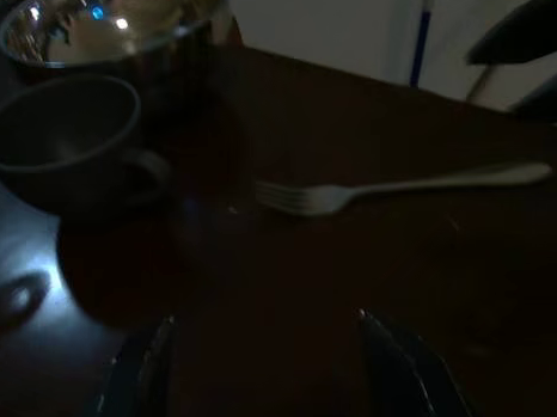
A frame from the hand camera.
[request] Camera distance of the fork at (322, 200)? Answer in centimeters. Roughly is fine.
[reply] 30 cm.
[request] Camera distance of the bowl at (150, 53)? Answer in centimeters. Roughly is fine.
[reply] 32 cm.
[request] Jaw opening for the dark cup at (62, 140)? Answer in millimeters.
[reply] 84 mm.
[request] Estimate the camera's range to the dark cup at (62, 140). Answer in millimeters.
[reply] 334 mm.
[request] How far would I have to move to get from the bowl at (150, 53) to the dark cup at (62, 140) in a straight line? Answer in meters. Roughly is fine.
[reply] 0.08 m.
